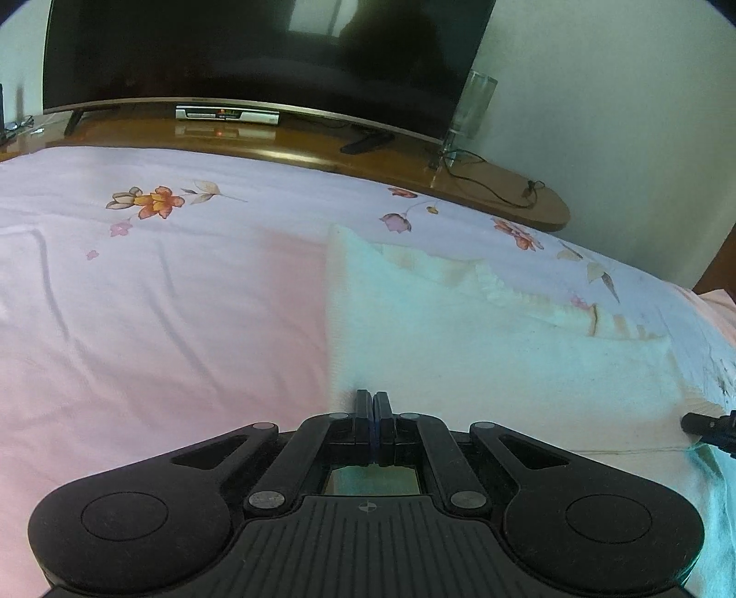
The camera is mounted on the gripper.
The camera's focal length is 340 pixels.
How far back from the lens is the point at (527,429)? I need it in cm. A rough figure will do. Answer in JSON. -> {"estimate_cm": 17}
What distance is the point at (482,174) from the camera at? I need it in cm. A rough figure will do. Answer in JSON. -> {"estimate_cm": 85}
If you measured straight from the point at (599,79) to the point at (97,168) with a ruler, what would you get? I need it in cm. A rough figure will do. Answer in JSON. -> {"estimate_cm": 134}
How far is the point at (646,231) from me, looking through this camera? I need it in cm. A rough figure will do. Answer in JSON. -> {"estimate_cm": 112}
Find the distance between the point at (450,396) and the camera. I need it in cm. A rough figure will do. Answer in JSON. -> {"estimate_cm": 18}
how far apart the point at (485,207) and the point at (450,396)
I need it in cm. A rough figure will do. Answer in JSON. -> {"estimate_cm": 61}
